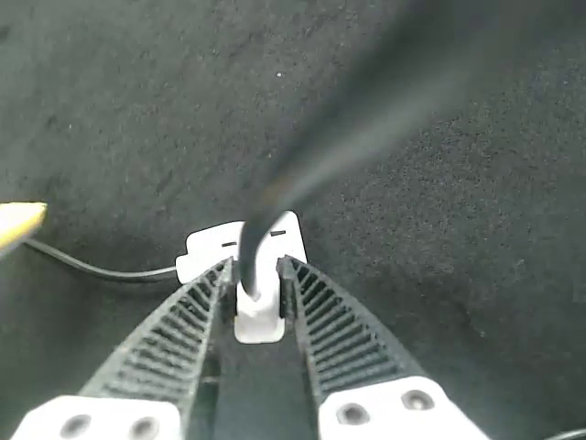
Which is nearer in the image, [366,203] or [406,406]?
[406,406]

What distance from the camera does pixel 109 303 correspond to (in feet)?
0.635

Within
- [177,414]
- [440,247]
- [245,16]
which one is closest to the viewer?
[177,414]

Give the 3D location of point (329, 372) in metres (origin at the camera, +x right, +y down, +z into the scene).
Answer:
(0.008, 0.033, 0.086)

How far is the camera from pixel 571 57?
205 millimetres

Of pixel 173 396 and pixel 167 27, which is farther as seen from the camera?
pixel 167 27

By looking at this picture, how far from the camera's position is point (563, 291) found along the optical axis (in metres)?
0.183

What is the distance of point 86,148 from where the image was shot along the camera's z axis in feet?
0.692

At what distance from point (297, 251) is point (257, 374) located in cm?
6.0

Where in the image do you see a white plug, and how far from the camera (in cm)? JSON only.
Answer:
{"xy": [258, 323], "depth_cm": 12.4}

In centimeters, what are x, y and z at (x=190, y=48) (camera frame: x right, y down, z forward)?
(-5.1, -8.7, 22.0)

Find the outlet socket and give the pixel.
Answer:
(209, 248)

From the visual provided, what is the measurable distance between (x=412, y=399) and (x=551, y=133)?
0.172 meters

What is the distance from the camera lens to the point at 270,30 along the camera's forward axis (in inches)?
8.63

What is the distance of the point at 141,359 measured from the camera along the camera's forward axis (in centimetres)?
8.6

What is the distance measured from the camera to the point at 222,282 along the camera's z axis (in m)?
0.117

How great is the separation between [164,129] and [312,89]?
7.8 cm

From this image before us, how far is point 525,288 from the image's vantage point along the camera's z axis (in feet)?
0.603

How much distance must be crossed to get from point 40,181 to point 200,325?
0.512ft
